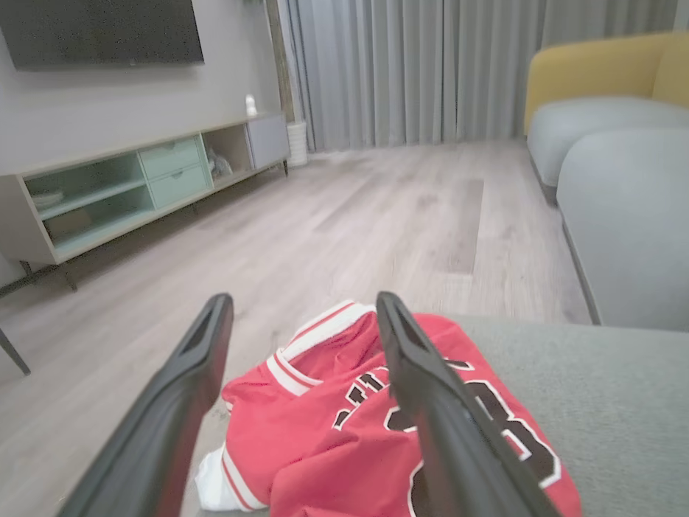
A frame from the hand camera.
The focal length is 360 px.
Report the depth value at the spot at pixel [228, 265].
1.48 m
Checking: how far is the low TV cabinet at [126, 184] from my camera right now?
1.63 m
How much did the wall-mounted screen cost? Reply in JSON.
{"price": null, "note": "can't tell from the photo"}
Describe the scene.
A living room with a pale wood-look floor, long grey curtains and a low cabinet beneath a wall-mounted screen. On the right is seating in grey and yellow. In front, two dark gripper fingers are over a crumpled red garment with white trim on a grey surface.
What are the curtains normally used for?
Covering windows and blocking light
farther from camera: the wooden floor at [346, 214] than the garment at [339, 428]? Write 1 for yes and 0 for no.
1
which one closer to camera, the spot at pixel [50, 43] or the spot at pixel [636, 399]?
The spot at pixel [636, 399]
